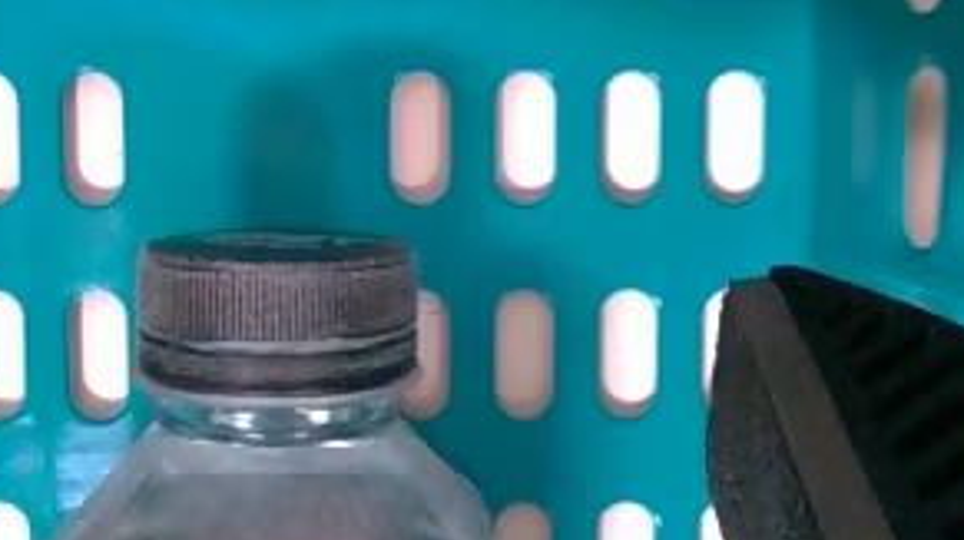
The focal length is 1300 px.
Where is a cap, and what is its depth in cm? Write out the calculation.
Position in the image: (246, 309)
Opposite edges: (137, 313), (415, 313)
Span in the image = 415 - 137 = 278 px
Actual span: about 3.8 cm
Depth = focal length * actual span / span in the image = 1300 * 3.8 / 278 = 17.8 cm
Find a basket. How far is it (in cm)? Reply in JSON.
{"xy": [939, 57], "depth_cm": 18.2}
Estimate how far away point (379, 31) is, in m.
0.223
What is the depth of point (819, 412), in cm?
9.8
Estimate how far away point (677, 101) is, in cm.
22.4
